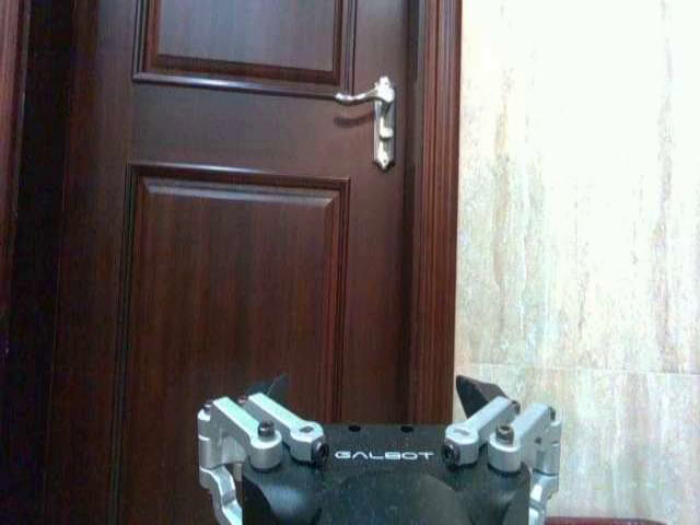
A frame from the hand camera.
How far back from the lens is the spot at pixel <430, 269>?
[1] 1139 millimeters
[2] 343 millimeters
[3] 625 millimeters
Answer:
3
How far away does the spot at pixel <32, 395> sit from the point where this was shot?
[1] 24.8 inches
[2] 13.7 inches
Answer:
1
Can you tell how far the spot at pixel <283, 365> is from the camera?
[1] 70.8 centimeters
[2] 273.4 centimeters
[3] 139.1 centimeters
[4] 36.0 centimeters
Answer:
1
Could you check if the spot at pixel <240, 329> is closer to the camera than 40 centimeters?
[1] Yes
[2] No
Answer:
2
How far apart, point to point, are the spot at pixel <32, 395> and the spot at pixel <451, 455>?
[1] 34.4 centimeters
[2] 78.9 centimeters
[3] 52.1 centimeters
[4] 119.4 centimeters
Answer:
2
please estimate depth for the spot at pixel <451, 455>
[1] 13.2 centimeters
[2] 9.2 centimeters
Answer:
1
